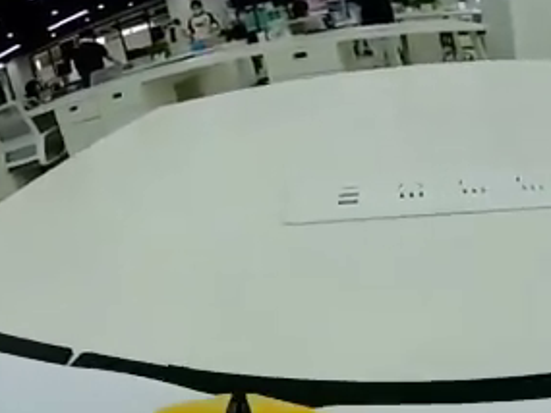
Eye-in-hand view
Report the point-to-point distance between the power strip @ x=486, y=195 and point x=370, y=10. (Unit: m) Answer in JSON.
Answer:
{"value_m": 4.23}
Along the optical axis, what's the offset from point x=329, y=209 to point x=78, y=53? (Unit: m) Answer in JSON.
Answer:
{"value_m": 3.91}
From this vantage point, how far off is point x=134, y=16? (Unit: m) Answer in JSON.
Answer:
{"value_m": 5.17}
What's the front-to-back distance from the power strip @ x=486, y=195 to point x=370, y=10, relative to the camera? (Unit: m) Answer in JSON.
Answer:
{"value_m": 3.61}
